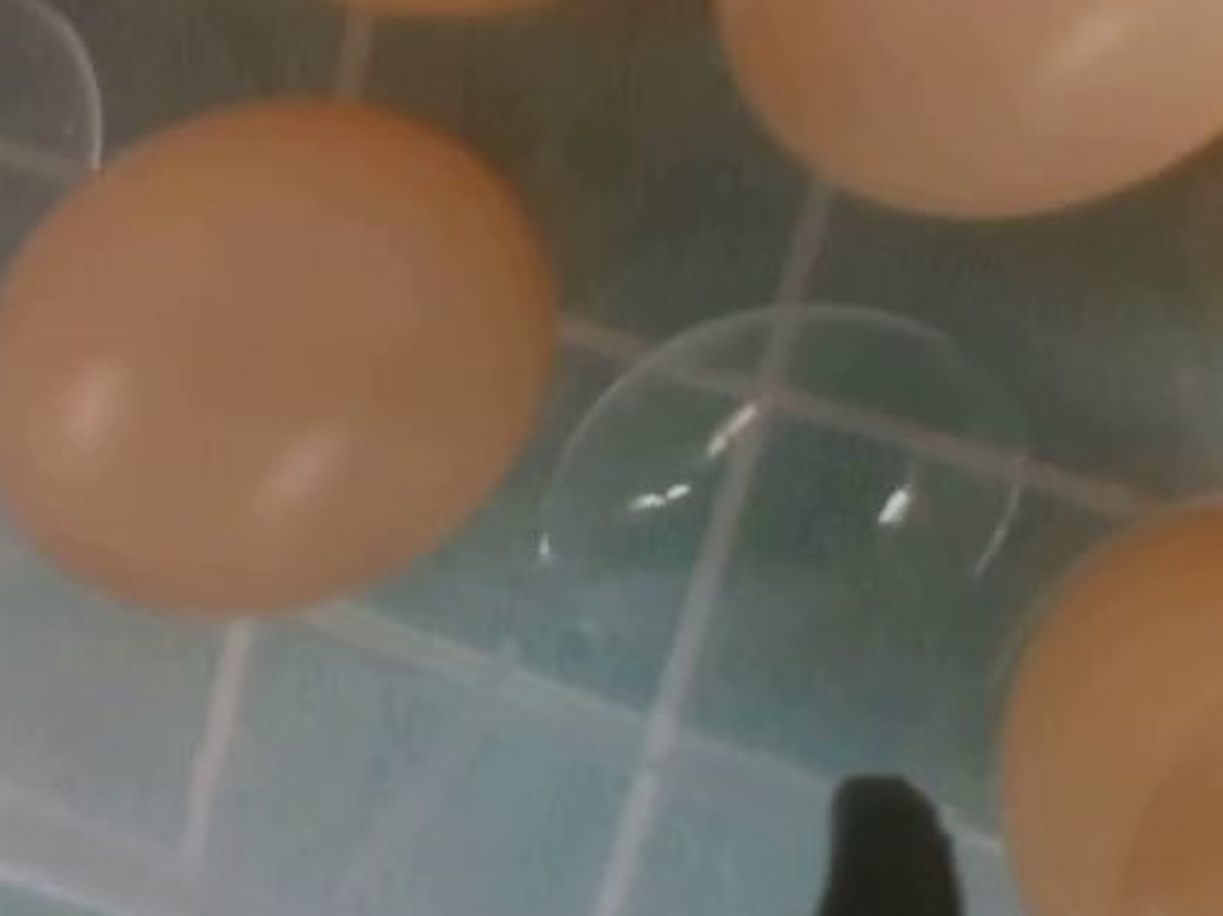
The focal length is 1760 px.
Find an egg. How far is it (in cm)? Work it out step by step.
Position in the image: (267, 348)
Edges: (264, 106), (264, 611)
Span in the image = 611 - 106 = 505 px
Actual span ~ 4.3 cm
Depth = focal length * actual span / span in the image = 1760 * 4.3 / 505 = 15.0 cm
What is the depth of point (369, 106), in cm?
15.8
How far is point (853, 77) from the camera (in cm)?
13.2
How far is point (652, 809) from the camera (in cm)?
19.1
